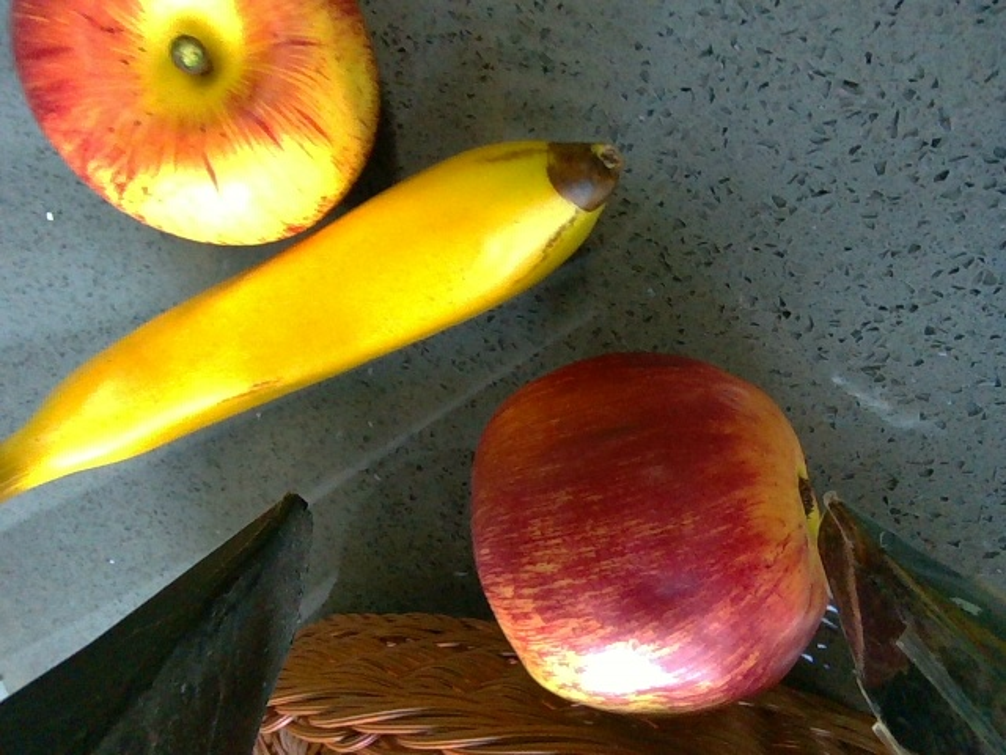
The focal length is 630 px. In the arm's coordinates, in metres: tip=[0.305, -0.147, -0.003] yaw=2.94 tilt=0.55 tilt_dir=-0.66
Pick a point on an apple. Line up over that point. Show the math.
Apple: pixel (645, 529)
Where the gripper would land: (570, 503)
Error right in the picture: about 0.013 m
Error up in the picture: about -0.002 m
Picture right, in the arm's axes = (cos(yaw), sin(yaw)) = (cos(2.94), sin(2.94)) = (-0.980, 0.200)
Picture up, in the arm's axes = (-sin(yaw), cos(yaw)) = (-0.200, -0.980)
Move = error right * picture right + error up * picture up = 0.013 * (-0.980, 0.200) + (-0.002) * (-0.200, -0.980) = (-0.012, 0.005) m
Goal = tip + move = (0.305, -0.147) + (-0.012, 0.005) = (0.293, -0.142) m
Length of the move = sqrt((-0.012)^2 + 0.005^2) = 0.013 m
Lined up to begin with (within 0.02 m)? 0.013 < 0.02, so yes
